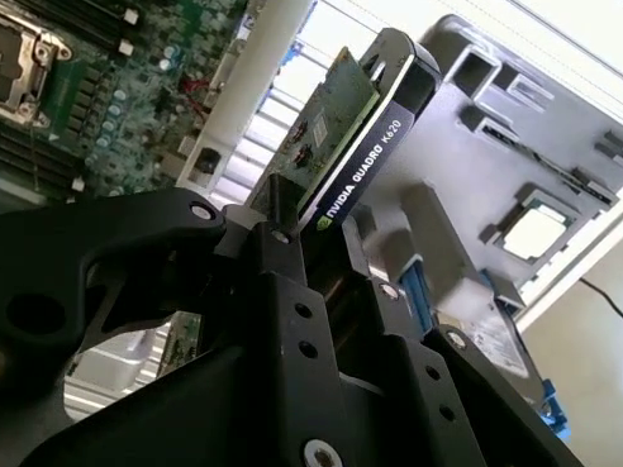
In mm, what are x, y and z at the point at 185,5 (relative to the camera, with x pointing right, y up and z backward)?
(-83, 151, -326)

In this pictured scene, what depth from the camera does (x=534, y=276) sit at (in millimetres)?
489

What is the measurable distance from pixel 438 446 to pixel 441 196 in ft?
1.23

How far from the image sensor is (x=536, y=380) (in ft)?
1.26

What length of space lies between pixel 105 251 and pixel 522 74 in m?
0.35

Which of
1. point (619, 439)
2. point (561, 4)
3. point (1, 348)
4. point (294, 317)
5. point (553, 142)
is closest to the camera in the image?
point (1, 348)

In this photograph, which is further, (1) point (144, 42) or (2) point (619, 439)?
(2) point (619, 439)

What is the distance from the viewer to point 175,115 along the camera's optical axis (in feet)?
1.16

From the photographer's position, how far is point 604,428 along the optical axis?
6.798ft

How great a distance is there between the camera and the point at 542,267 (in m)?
0.48

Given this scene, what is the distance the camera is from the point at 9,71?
0.34 m

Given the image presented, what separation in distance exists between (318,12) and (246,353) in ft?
1.05

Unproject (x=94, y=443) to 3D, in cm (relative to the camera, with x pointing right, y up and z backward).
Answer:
(-2.6, -2.5, -5.7)

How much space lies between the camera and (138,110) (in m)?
0.36

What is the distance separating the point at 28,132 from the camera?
1.192 feet

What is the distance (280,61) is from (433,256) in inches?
7.75

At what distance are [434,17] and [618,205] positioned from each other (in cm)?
24.2

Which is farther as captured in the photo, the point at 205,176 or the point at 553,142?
the point at 553,142

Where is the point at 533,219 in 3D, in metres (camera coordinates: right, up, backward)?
(0.187, 0.012, -0.430)

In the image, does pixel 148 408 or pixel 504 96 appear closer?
pixel 148 408

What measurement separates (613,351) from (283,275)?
82.51 inches

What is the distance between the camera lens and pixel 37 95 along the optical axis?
344 millimetres

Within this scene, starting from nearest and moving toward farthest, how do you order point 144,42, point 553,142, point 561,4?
1. point 144,42
2. point 561,4
3. point 553,142
